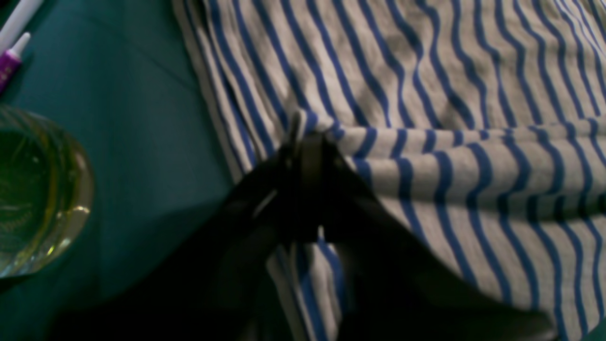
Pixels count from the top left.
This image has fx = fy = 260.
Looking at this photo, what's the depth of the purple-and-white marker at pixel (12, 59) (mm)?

161 mm

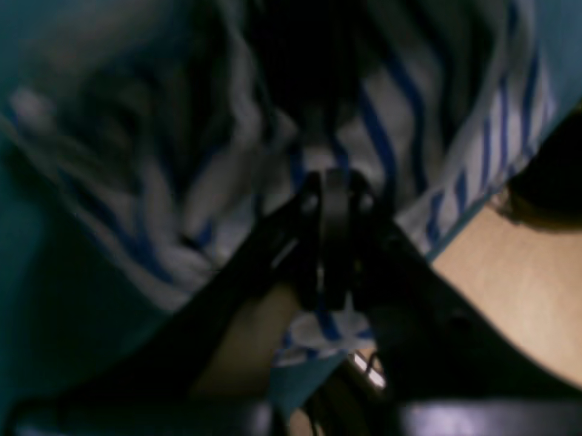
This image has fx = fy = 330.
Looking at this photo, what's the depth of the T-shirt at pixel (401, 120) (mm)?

173 mm

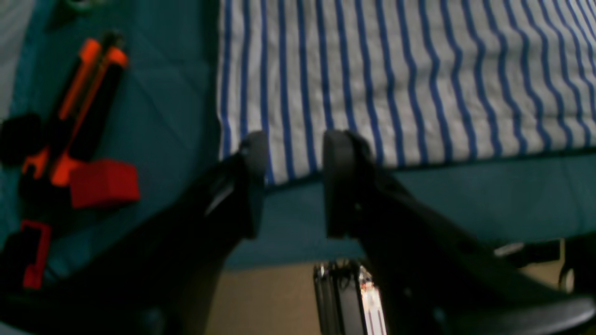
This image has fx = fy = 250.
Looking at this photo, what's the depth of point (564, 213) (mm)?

191 mm

